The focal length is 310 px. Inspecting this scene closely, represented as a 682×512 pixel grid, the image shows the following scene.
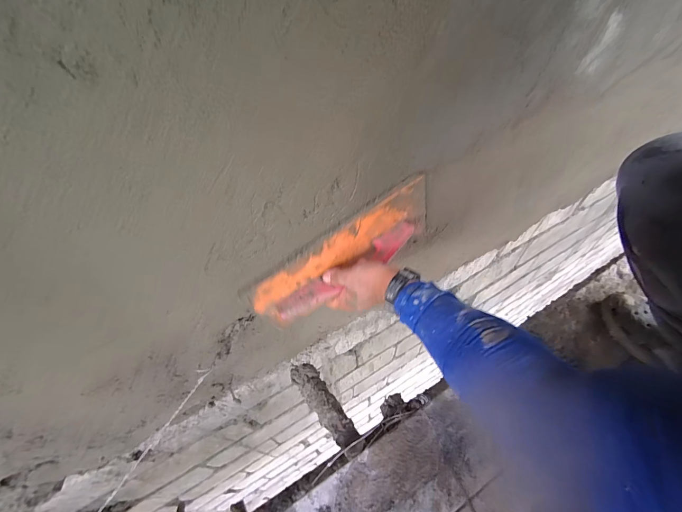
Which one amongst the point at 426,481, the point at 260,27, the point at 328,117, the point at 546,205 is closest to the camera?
the point at 260,27

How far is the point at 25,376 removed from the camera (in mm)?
377

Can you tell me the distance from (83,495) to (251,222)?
0.925 meters

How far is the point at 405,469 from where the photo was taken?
564mm

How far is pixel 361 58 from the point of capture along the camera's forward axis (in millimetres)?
320

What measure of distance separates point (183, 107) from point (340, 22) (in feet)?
0.528

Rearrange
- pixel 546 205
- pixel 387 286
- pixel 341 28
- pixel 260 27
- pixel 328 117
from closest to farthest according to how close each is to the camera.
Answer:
1. pixel 260 27
2. pixel 341 28
3. pixel 328 117
4. pixel 387 286
5. pixel 546 205

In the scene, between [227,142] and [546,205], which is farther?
[546,205]

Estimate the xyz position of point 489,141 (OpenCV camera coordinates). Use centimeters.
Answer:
(26.0, -20.0, 54.8)

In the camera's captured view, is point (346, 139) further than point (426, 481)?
No

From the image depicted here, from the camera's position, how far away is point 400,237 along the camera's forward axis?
20.76 inches

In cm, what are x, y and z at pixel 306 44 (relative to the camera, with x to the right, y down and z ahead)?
(-3.2, -19.3, 28.7)

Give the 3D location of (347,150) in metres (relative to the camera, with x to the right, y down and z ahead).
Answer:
(0.008, -0.132, 0.393)

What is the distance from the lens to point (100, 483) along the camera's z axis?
78.4 centimetres

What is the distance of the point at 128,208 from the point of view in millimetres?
304

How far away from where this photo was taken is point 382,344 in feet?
4.033

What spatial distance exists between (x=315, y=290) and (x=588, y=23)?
584 millimetres

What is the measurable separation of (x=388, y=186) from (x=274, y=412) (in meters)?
0.943

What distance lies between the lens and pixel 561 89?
22.00 inches

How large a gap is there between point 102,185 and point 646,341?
37.04 inches

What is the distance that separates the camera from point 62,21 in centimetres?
20.2

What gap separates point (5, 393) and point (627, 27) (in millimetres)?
1056

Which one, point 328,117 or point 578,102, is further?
point 578,102
